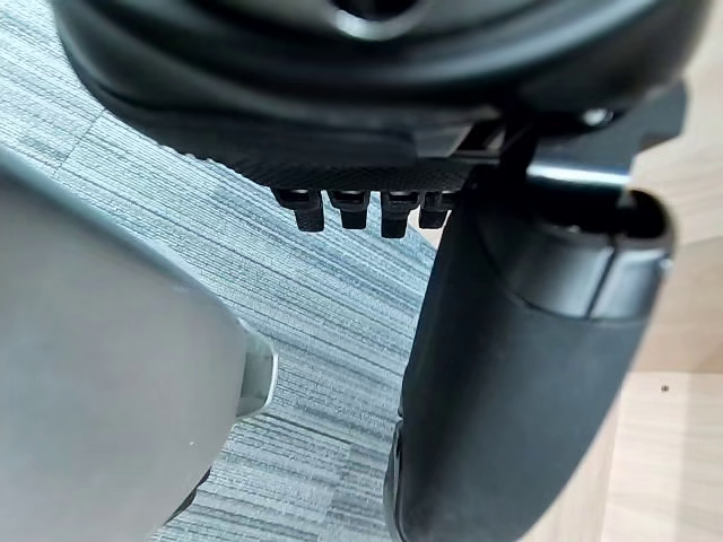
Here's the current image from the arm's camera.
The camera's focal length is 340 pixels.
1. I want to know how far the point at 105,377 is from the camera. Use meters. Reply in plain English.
From the lens, the point at 105,377 is about 0.08 m away.
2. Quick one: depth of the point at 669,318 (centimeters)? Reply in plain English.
Seen from the camera, the point at 669,318 lies at a depth of 44 cm.
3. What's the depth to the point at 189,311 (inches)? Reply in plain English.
In camera coordinates, the point at 189,311 has a depth of 4 in.
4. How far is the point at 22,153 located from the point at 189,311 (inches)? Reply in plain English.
The point at 22,153 and the point at 189,311 sit about 19 in from each other.
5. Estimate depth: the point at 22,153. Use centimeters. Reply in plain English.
From where the picture was taken, the point at 22,153 is about 38 cm away.
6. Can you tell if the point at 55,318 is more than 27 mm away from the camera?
Yes.
